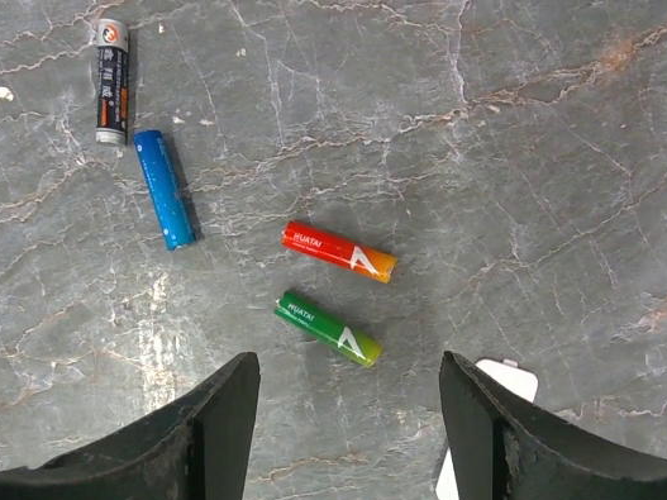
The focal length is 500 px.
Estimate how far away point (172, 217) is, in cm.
17.8
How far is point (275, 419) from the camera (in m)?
0.197
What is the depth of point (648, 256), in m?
0.197
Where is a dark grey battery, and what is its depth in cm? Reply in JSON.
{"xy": [113, 34], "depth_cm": 17.1}
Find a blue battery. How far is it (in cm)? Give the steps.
Location: (149, 144)
Edge pixels: (145, 130), (182, 246)
Span in the image = √((182 - 145)² + (246 - 130)²) = 122 px
Physical span ≈ 4.3 cm
Depth = focal length × physical span / span in the image = 500 × 4.3 / 122 = 17.6 cm
